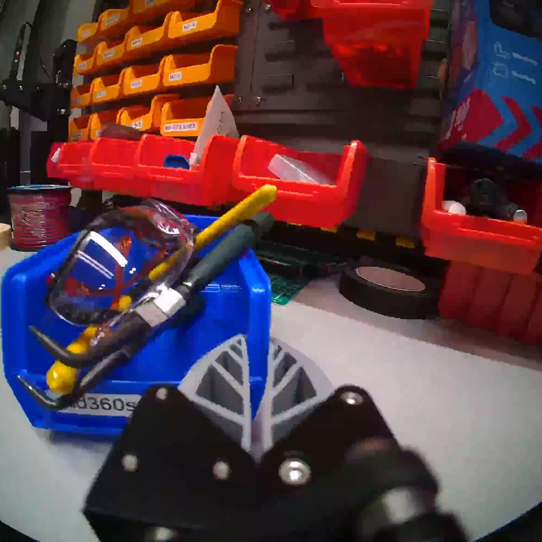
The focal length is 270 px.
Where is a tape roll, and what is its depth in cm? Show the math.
Pixel: (385, 288)
Opposite edges: (340, 279), (438, 300)
Apparent span = √((438 - 340)² + (300 - 279)²) = 100 px
True span ≈ 10.4 cm
Depth = focal length × true span / apparent span = 270 × 10.4 / 100 = 28.1 cm
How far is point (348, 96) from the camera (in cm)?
33.5
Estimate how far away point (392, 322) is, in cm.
24.7
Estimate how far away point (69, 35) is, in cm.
74.0
